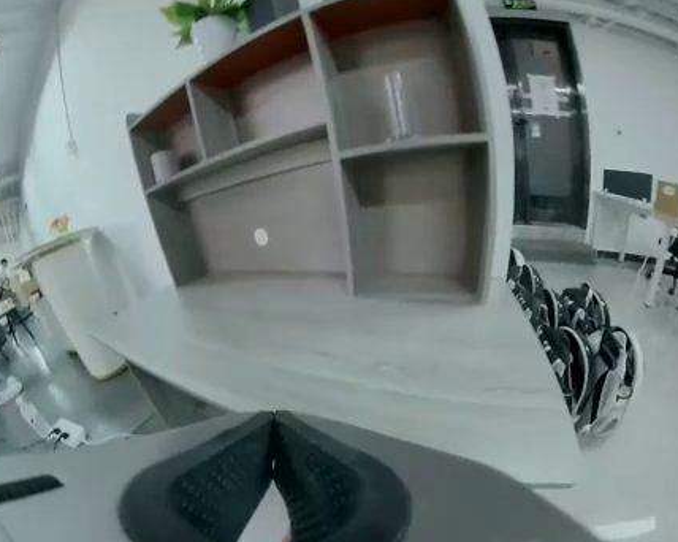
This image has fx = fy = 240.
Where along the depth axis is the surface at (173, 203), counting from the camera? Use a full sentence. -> Seen from the camera, the surface at (173, 203) lies at a depth of 67.5 centimetres.
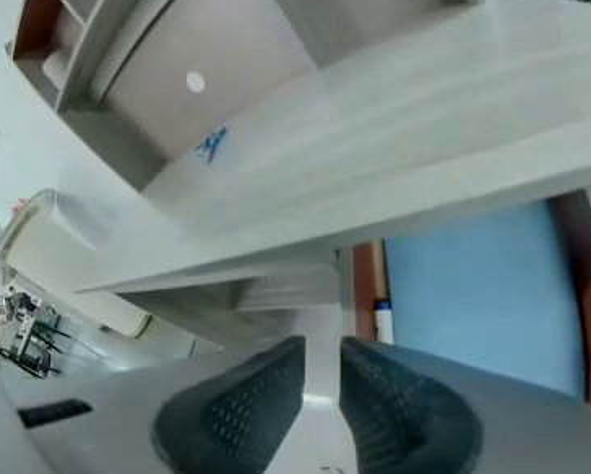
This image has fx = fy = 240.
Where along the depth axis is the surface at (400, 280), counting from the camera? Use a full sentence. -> Seen from the camera, the surface at (400, 280) lies at a depth of 19.7 centimetres.
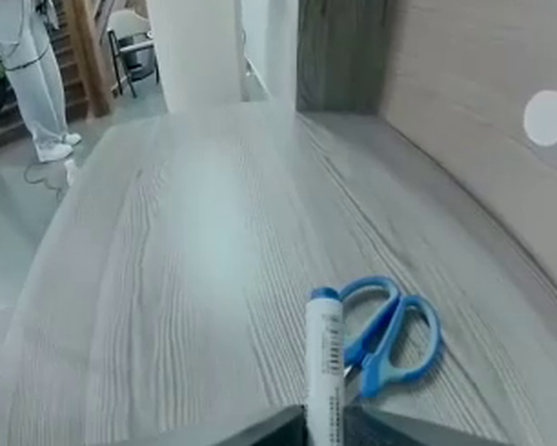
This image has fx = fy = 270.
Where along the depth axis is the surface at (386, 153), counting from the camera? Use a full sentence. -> Seen from the camera, the surface at (386, 153) lies at a depth of 33.3 centimetres.
